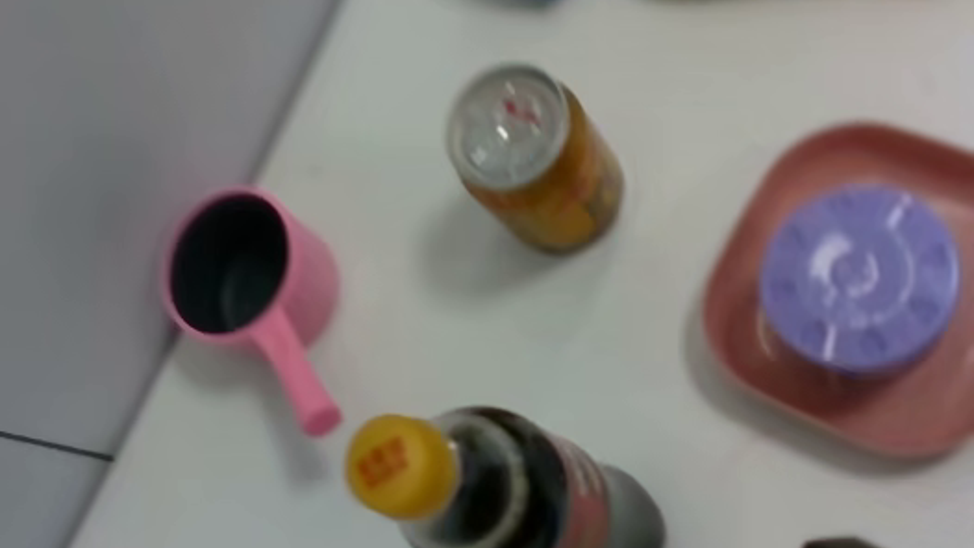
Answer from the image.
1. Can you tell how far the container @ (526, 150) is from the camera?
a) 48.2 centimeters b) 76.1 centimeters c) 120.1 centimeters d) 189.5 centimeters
a
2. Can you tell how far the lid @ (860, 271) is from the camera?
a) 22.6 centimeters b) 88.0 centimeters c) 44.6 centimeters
c
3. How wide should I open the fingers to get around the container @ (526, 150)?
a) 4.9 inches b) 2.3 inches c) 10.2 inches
b
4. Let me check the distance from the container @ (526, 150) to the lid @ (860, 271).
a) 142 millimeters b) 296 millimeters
a
